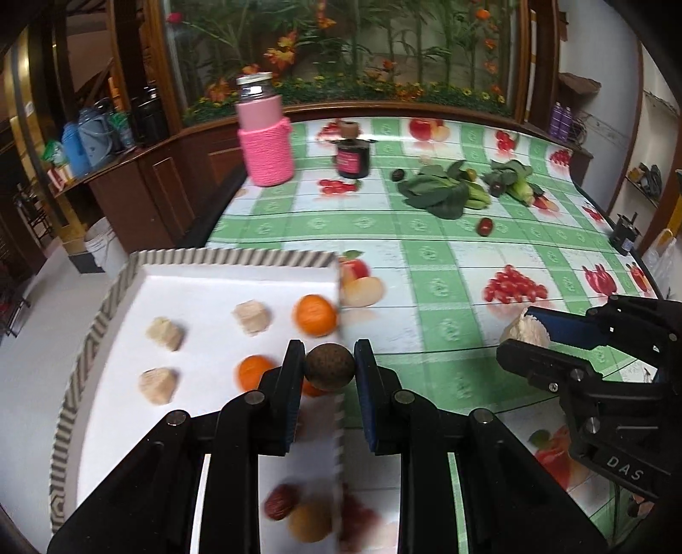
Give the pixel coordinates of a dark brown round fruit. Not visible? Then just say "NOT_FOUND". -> [330, 367]
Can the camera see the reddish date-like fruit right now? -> Yes
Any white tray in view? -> Yes
